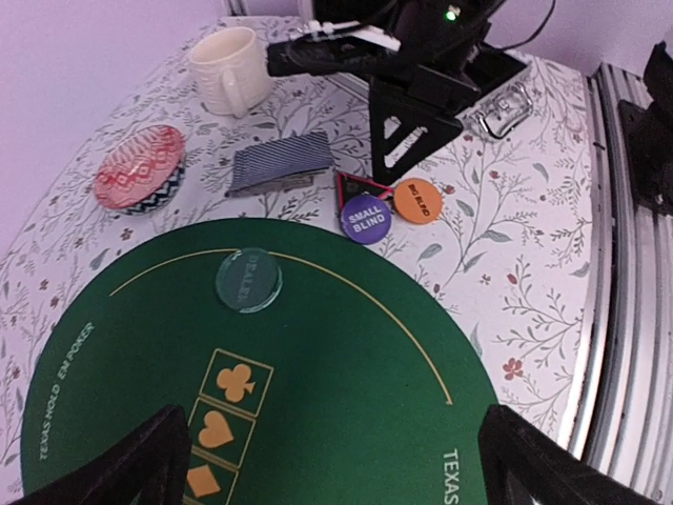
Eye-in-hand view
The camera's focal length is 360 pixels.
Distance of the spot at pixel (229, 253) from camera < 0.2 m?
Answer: no
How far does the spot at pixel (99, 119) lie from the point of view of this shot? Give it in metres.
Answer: The depth is 0.483 m.
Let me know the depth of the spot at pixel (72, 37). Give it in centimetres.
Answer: The depth is 37.2 cm.
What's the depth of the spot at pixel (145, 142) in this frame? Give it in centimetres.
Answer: The camera is 37.6 cm from the spot at pixel (145, 142).
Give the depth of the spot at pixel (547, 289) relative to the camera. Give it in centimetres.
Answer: 27.8 cm or so.
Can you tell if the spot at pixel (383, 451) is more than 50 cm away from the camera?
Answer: no
